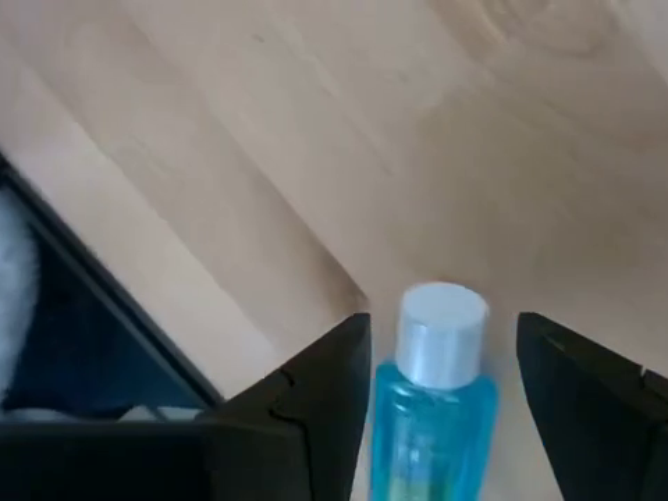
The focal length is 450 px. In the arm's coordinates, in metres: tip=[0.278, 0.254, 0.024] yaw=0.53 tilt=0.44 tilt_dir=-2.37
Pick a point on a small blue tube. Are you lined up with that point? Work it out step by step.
Small blue tube: at (429, 376)
Going straight down, the gripper lands at: (443, 329)
Offset right in the image ≈ -0.001 m
Offset up in the image ≈ -0.012 m
Image right, in the arm's axes = (cos(yaw), sin(yaw)) = (cos(0.53), sin(0.53)) = (0.863, 0.506)
Image up, in the arm's axes = (-sin(yaw), cos(yaw)) = (-0.506, 0.863)
Move = offset right × image right + offset up × image up = -0.001 × (0.863, 0.506) + (-0.012) × (-0.506, 0.863) = (0.005, -0.011) m
New position = tip + move = (0.278, 0.254) + (0.005, -0.011) = (0.283, 0.243) m
Distance to move = √(0.005² + (-0.011)²) = 0.012 m
Lined up (within 0.02 m)? 0.012 < 0.02, so yes
